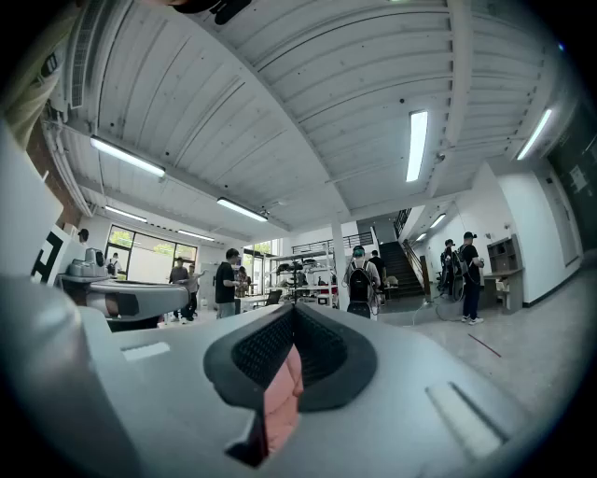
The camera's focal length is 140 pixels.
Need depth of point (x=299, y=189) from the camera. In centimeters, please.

249.3 cm

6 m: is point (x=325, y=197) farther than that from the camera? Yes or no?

no

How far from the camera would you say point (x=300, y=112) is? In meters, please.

1.195 m

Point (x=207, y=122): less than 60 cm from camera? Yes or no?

no

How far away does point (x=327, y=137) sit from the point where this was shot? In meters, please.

1.493 m

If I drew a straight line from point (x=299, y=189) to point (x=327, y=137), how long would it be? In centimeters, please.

111.0 cm

